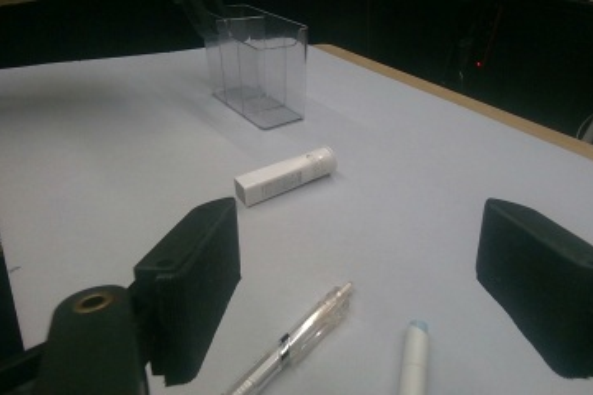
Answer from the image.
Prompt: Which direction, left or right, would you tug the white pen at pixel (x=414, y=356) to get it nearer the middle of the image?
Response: left

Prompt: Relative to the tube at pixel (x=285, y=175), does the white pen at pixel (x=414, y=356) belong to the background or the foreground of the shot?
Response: the foreground

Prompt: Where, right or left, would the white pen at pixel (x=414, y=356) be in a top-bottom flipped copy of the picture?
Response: right

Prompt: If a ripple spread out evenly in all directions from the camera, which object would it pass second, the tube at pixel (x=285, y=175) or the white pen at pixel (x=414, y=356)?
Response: the tube

